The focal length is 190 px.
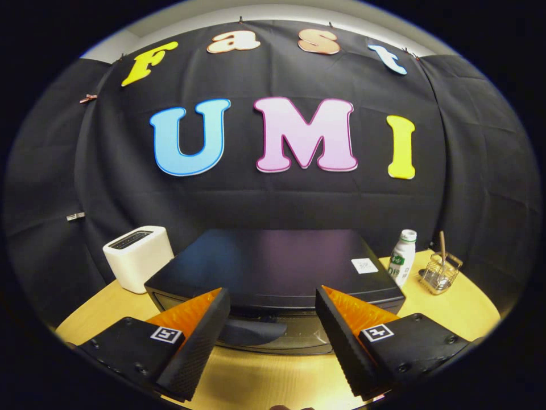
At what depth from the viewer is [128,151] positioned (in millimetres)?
578

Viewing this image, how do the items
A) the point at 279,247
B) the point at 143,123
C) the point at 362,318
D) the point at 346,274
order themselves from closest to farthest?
the point at 362,318, the point at 346,274, the point at 279,247, the point at 143,123

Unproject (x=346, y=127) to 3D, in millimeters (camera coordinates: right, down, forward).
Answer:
(266, -327, 593)

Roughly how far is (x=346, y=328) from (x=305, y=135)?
63.7cm

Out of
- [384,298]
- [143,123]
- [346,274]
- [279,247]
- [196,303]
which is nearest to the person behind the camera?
[196,303]

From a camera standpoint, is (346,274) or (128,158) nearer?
(346,274)

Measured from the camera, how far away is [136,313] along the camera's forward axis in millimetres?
278

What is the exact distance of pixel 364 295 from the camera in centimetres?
16.3

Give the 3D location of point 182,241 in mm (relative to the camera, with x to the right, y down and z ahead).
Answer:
(-354, 159, 659)

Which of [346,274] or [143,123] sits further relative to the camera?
[143,123]

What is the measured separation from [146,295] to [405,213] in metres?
1.00

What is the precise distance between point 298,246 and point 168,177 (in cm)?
56.2

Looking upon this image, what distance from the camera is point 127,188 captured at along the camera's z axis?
23.78 inches

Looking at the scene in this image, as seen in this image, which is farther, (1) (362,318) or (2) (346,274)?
(2) (346,274)

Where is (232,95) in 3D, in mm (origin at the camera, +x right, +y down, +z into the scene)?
(-148, -462, 564)

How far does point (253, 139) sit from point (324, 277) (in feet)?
1.78

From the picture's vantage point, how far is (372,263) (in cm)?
22.8

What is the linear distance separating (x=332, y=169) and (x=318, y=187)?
91mm

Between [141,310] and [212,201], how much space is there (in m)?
0.47

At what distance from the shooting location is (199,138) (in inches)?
23.24

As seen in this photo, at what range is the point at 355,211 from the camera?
0.65 metres

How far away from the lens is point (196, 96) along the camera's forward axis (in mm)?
557

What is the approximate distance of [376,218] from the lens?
0.66 meters
